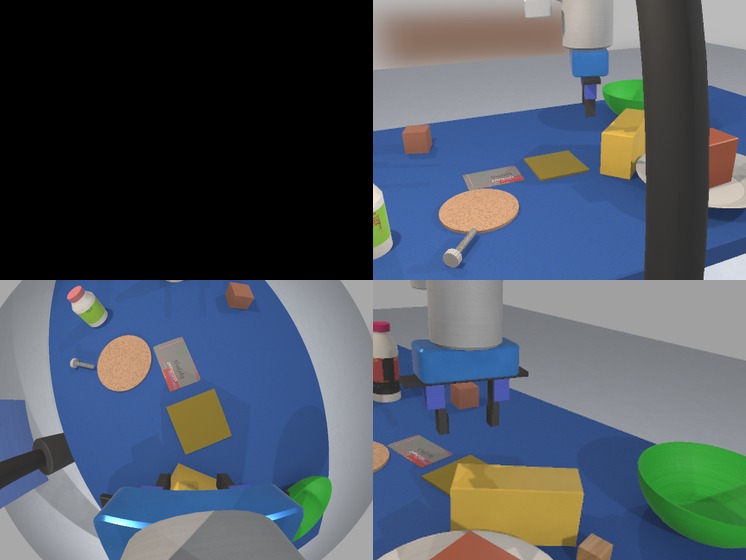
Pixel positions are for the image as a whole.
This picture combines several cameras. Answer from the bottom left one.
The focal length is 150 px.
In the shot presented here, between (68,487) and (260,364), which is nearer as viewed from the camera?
(260,364)

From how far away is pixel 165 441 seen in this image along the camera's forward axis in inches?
9.45

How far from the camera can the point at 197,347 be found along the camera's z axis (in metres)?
0.23

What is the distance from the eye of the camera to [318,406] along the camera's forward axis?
246 millimetres

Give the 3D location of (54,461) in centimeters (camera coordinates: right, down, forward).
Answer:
(-29.3, 9.1, 22.5)

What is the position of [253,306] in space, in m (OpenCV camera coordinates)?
(0.143, -0.240, 0.226)

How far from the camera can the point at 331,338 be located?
2.926ft

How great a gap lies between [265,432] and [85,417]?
336 mm

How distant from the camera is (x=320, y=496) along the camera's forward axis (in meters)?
0.23

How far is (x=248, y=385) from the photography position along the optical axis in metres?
0.24

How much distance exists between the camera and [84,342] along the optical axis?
221 millimetres

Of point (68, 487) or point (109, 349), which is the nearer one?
point (109, 349)

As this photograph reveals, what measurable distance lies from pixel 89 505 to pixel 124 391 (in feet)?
4.25

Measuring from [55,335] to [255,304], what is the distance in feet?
1.55

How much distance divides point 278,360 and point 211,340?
0.464 ft

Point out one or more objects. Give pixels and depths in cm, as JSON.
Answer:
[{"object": "card", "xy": [177, 364], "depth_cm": 23.1}, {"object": "bolt", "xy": [76, 363], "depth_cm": 21.1}, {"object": "coaster", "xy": [124, 363], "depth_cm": 22.4}, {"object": "bottle", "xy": [87, 306], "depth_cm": 15.8}, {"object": "tile", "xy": [199, 421], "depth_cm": 23.6}, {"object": "bowl", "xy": [311, 500], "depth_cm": 24.5}]

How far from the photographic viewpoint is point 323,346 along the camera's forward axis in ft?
2.94

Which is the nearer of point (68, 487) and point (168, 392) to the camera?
point (168, 392)
